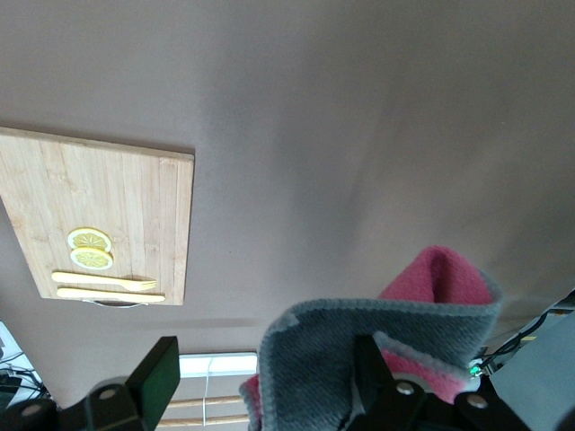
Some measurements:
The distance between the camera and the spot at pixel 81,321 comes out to 69 cm.
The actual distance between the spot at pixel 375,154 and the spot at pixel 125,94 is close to 32 cm.
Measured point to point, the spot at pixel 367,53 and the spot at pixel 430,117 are 13 cm apart.
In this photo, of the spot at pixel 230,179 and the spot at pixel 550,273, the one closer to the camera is the spot at pixel 230,179.
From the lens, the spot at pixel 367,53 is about 39 cm away.
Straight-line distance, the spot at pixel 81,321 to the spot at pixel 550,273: 98 cm.
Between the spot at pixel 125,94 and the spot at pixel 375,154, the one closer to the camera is the spot at pixel 125,94.
